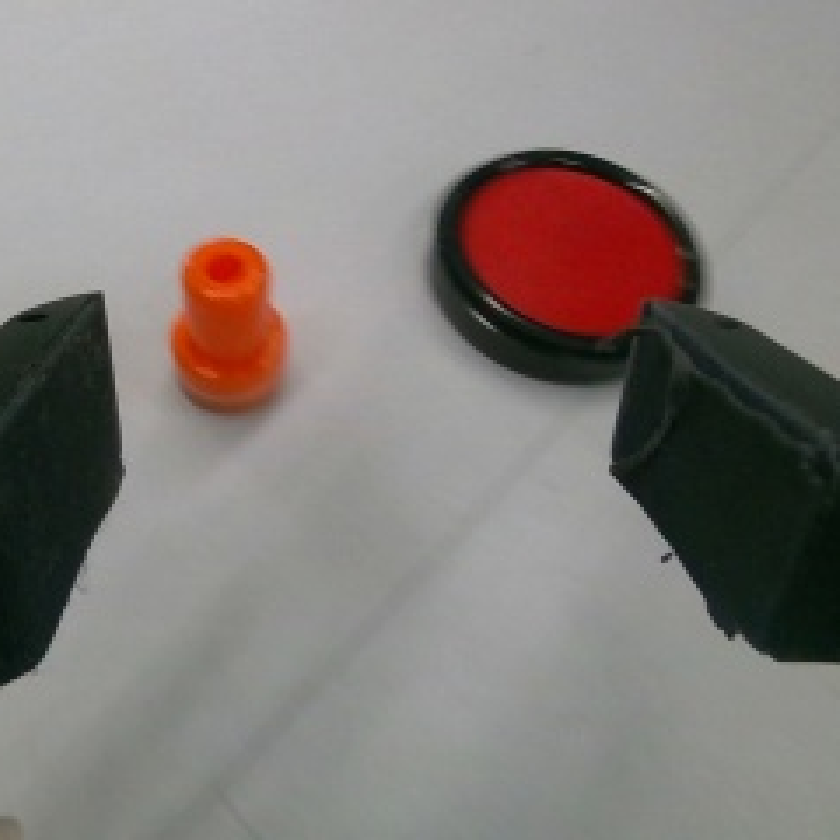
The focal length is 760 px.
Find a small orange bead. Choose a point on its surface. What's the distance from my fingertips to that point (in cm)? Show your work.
Where the fingertips would meet: at (352, 387), depth ≈ 10.8 cm
Small orange bead: at (229, 337), depth ≈ 15.8 cm
Ahead = object depth − fingertip depth = 15.8 − 10.8 = 5.0 cm
Right of the fingertips ≈ -2.3 cm
Down from the fingertips ≈ -1.2 cm
Total distance = √(ahead² + right² + down²) = √(5.0² + (-2.3)² + (-1.2)²) = 5.6 cm
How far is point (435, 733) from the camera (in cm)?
14.4
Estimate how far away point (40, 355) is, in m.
0.091
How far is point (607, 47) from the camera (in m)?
0.250
